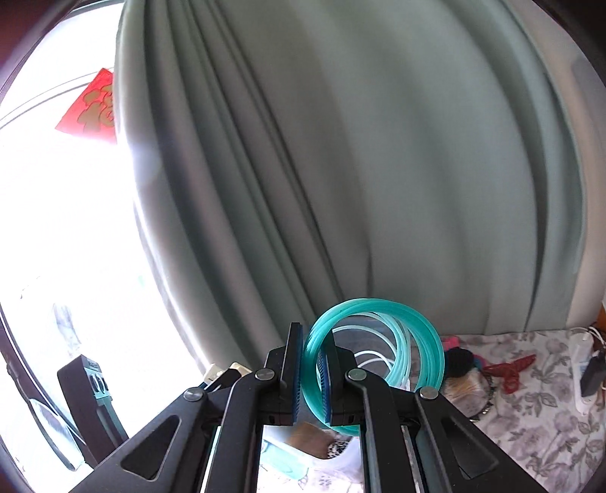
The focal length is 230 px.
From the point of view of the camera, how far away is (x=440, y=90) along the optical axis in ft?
0.807

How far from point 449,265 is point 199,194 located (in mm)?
465

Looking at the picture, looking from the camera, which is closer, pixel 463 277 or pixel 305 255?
pixel 463 277

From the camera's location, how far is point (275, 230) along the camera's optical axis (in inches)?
19.21

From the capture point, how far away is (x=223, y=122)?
38.3 cm

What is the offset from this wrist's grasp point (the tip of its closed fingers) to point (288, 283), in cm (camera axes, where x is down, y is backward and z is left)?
(-0.1, -37.0, 4.0)

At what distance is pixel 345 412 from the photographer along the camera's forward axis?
2.60 inches

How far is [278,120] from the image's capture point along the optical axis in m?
0.435

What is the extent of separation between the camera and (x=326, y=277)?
559 mm

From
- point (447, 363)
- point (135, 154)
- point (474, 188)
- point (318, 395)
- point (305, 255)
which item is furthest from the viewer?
point (305, 255)

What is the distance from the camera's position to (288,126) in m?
0.432

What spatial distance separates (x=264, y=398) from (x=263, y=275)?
38.1 cm

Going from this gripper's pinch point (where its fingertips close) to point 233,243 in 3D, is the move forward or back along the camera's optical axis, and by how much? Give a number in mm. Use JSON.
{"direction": "forward", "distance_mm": 224}

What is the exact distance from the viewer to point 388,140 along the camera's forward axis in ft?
1.097

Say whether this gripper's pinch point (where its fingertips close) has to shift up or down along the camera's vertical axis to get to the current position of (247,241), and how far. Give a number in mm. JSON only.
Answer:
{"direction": "up", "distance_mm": 83}

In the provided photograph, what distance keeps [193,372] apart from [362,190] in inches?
18.27

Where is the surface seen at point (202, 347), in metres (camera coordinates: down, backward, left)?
(0.123, -0.316, 0.159)

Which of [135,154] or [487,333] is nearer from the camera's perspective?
[135,154]

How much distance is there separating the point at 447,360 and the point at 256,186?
51.2 cm

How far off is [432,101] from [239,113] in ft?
1.281

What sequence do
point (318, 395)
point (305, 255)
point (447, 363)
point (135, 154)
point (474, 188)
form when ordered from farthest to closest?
1. point (305, 255)
2. point (447, 363)
3. point (474, 188)
4. point (135, 154)
5. point (318, 395)

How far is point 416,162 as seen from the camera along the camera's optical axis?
0.332 m

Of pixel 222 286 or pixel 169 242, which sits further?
pixel 222 286

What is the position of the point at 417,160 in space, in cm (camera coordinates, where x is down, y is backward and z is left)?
(-17.7, -32.9, -18.7)

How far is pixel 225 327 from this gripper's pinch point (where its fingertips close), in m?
0.259

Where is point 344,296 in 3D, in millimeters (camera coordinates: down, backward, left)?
(75, -587, -98)

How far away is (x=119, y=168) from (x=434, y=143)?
543 mm
